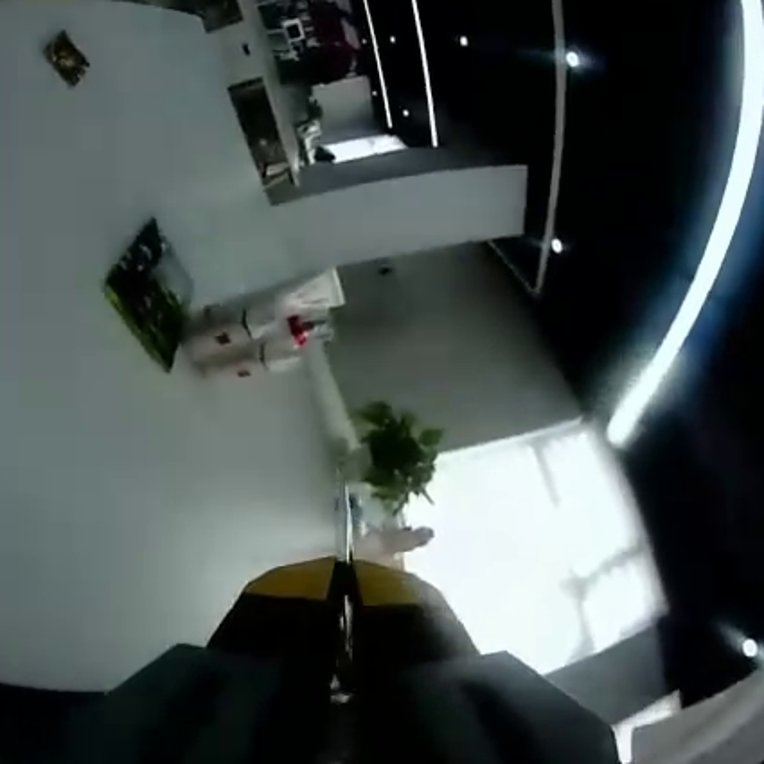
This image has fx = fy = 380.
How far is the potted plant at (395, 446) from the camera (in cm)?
126.1
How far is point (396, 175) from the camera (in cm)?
247.7
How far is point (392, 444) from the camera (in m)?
1.222
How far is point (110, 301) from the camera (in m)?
0.278
